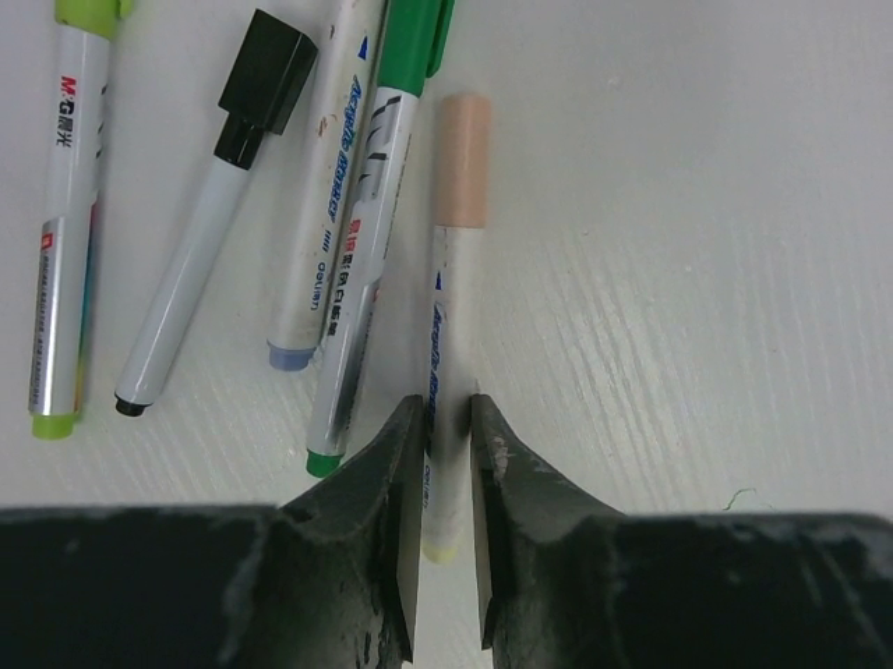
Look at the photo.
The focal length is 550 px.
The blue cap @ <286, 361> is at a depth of 13.6 centimeters.
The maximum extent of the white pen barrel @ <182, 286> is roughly 6.9 centimeters.
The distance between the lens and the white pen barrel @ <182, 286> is 13.4 centimeters.
